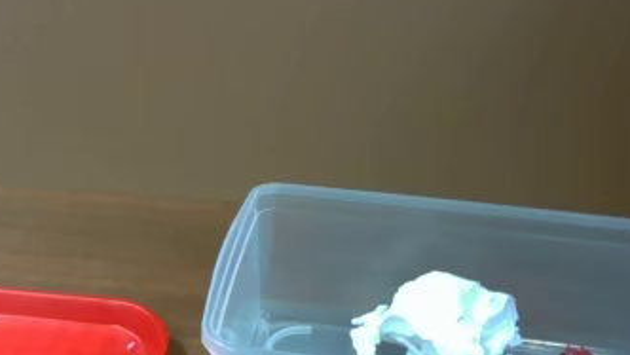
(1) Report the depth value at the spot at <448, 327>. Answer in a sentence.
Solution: The spot at <448, 327> appears at a camera distance of 35.6 centimetres.
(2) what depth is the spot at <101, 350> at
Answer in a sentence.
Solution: The picture puts the spot at <101, 350> at a depth of 38.1 centimetres.
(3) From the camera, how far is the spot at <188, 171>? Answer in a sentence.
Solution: The camera is separated from the spot at <188, 171> by 61.3 centimetres.
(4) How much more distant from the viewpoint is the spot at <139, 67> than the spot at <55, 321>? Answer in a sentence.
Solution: Seen from the camera, the spot at <139, 67> lies further off than the spot at <55, 321> by about 17.0 centimetres.
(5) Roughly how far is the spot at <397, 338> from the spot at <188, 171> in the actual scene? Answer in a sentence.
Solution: The straight-line distance between the spot at <397, 338> and the spot at <188, 171> is 30.6 centimetres.
